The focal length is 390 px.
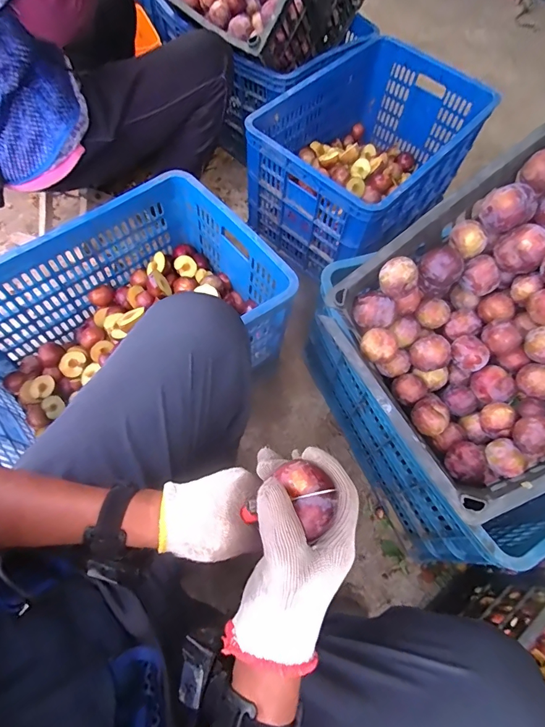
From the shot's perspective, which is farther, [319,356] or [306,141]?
[306,141]

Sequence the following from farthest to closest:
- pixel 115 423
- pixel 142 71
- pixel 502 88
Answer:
1. pixel 502 88
2. pixel 142 71
3. pixel 115 423

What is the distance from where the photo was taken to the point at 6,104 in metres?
0.61

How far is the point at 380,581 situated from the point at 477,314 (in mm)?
538

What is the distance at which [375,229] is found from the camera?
823mm

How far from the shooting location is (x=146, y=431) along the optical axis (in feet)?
1.35

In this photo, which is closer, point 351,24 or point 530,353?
point 530,353

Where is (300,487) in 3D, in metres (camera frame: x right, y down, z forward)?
(0.021, 0.094, 0.296)

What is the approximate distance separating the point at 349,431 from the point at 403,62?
37.31 inches

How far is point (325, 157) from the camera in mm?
991

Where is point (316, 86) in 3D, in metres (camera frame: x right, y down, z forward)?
(0.104, -0.659, 0.931)

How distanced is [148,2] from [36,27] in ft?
2.84

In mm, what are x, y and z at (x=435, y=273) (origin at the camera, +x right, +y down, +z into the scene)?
(229, -126, 549)

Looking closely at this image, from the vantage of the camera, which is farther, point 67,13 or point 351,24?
point 351,24

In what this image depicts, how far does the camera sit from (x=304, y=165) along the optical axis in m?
0.80

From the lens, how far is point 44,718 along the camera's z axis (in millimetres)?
249

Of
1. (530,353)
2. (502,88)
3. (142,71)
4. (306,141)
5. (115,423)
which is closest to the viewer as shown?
(115,423)

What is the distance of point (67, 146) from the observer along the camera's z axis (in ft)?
2.24

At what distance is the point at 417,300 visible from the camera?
1.937ft

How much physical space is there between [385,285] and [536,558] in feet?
1.32

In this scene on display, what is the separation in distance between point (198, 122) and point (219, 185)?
13.36 inches

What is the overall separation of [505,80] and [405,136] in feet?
2.51

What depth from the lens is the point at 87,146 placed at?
713 millimetres
